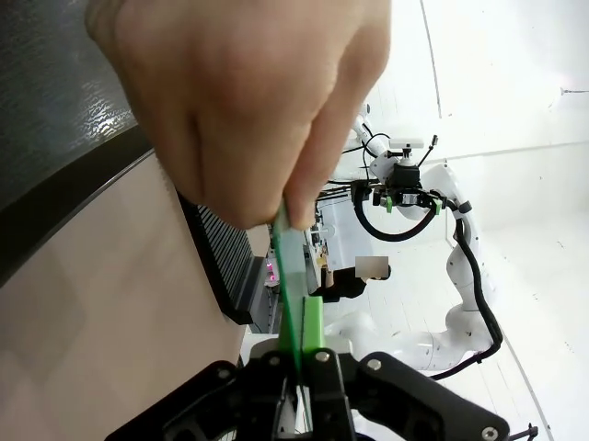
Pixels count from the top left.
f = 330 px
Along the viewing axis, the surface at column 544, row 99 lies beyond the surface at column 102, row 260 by 10.7 ft.
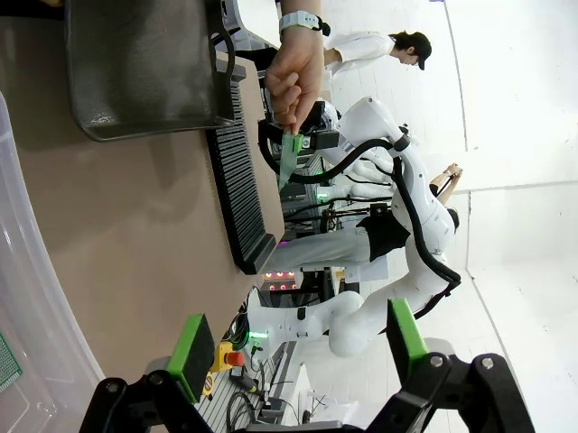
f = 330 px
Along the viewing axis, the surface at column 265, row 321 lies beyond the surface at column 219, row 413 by 0.7 ft.
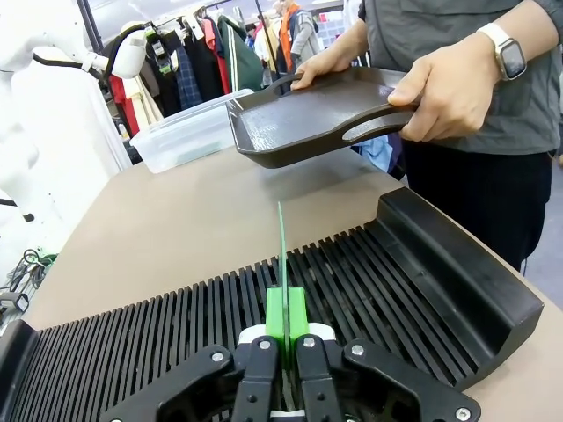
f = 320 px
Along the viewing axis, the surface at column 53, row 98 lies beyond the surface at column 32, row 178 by 2.4 ft.
